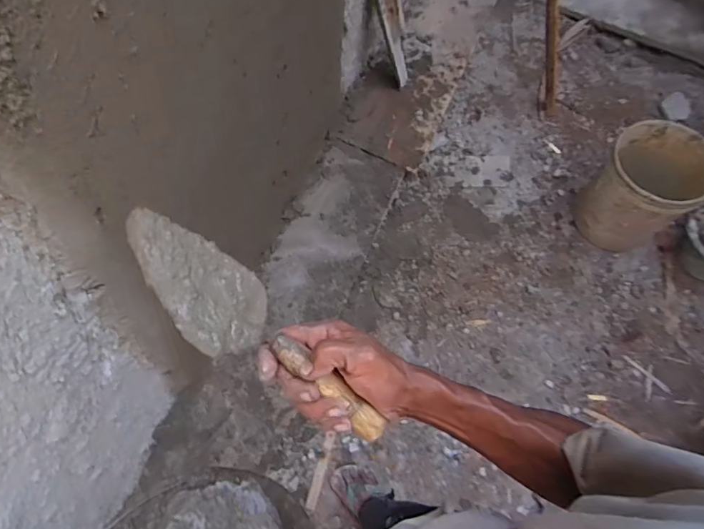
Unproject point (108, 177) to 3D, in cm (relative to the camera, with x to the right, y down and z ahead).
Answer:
(-36.0, -12.8, 71.7)

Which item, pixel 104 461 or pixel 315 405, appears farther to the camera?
pixel 104 461

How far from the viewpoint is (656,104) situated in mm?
2285

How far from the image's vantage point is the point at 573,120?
2180mm

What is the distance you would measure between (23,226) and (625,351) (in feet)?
6.048

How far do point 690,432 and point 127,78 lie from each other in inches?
74.02

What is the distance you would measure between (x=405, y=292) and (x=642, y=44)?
66.59 inches

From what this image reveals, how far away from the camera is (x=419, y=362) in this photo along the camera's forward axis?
169.3cm

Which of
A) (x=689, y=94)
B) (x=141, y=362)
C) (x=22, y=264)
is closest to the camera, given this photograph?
(x=22, y=264)

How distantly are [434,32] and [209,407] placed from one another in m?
1.786

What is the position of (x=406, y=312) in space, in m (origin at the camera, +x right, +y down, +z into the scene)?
(0.188, 0.167, 1.738)

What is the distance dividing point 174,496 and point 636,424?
5.025 ft

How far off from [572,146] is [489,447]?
196.8 centimetres

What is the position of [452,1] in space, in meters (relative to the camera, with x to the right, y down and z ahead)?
(0.444, -1.167, 2.240)

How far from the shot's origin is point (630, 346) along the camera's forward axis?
179.2 centimetres

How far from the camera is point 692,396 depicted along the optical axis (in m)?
1.685

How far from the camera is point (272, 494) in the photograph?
76.6 cm

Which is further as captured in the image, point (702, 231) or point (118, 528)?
point (702, 231)

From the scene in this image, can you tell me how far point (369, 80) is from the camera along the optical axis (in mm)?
1993

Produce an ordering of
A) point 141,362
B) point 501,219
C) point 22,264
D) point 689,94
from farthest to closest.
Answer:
point 689,94 > point 501,219 > point 141,362 > point 22,264

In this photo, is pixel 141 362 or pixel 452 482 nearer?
pixel 141 362

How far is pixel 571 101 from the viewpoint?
235.4cm

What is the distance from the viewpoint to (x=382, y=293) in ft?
5.701
